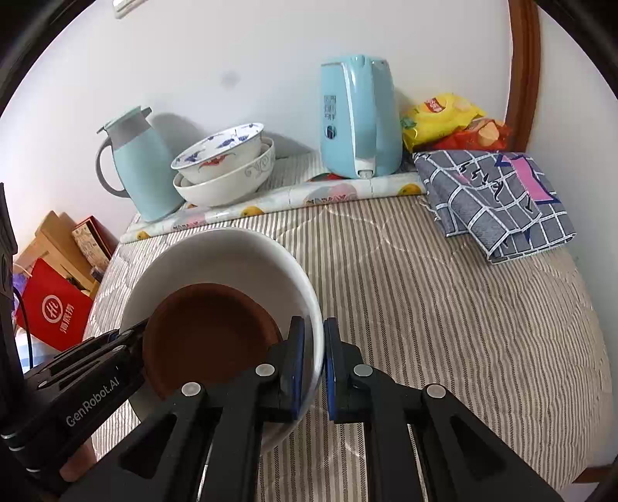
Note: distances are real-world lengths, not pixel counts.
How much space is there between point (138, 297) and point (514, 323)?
1.174 ft

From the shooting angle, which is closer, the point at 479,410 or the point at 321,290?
the point at 479,410

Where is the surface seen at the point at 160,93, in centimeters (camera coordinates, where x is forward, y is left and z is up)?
(32.2, 32.2, 35.6)

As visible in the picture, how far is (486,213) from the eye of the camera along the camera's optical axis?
22.2 cm

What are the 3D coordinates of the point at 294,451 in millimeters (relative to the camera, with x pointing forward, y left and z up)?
(168, 18, -174)

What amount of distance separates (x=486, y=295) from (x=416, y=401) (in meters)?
0.240

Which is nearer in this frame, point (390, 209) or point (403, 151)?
point (390, 209)

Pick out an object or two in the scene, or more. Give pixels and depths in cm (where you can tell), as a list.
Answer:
- blue kettle (357, 116): 24.4 cm
- pale blue jug (135, 162): 31.9 cm
- small brown bowl (208, 332): 11.2 cm
- folded checked cloth (498, 197): 26.3 cm
- large white bowl (216, 255): 13.8 cm
- red bag (54, 309)

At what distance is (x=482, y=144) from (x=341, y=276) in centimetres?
32.2

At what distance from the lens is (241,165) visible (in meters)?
0.335

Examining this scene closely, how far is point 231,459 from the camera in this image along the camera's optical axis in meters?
0.039

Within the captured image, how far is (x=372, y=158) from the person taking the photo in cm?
32.4

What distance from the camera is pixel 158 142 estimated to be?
0.346m

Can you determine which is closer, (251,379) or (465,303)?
(251,379)

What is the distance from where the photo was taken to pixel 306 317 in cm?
10.6

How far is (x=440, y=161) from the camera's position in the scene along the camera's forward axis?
0.922ft

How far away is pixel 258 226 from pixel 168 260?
0.751 ft

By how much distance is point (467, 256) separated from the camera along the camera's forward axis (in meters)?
0.263
